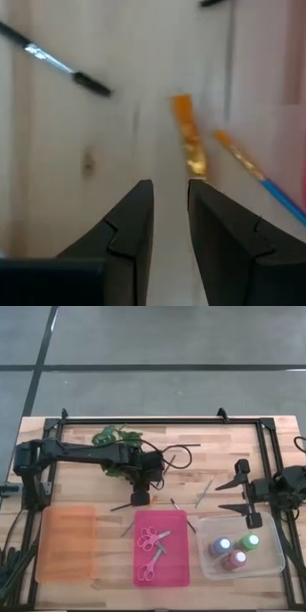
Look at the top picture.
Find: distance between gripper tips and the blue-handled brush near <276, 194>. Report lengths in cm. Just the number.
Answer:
10.6
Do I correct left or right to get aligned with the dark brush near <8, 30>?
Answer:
left
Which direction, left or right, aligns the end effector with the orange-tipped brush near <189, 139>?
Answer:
right
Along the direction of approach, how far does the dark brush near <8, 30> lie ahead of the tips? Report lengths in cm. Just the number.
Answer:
8.9
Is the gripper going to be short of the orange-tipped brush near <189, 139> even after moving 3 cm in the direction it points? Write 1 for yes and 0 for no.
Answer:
1
